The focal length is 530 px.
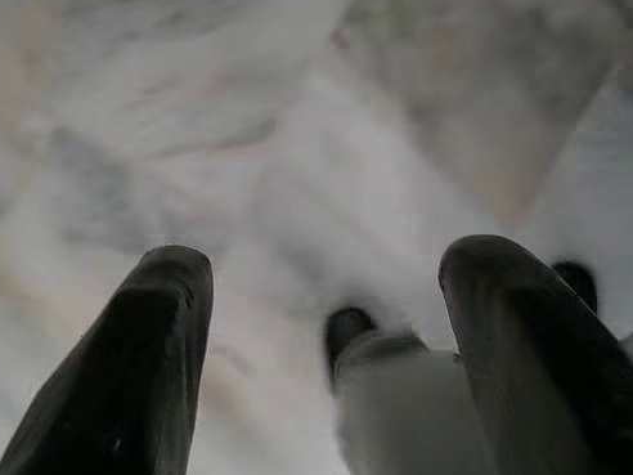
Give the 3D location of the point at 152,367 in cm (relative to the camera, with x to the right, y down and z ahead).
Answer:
(-2.0, 1.6, 6.1)

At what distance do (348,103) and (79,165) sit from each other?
33.8 centimetres

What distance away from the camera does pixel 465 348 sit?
0.096 metres

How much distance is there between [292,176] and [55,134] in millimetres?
303

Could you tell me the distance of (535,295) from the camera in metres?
0.076

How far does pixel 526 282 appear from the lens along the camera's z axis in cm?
8.0

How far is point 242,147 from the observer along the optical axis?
62.3 cm

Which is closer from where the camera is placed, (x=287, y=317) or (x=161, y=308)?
(x=161, y=308)

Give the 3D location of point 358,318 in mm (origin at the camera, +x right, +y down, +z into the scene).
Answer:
(49, 95, 610)

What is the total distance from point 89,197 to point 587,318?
639mm

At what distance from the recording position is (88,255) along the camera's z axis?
0.624 metres

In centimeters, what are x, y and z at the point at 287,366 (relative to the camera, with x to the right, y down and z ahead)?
(-3.5, 15.5, 62.6)

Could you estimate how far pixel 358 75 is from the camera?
62.3 centimetres

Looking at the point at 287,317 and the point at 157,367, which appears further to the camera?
the point at 287,317

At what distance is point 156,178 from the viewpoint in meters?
0.623

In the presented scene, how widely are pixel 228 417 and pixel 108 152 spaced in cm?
35.5

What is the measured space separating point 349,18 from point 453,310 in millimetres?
590

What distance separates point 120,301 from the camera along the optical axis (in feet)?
0.233

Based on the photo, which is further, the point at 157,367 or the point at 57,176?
the point at 57,176

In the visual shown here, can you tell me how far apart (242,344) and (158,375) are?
579 mm

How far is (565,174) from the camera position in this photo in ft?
2.045
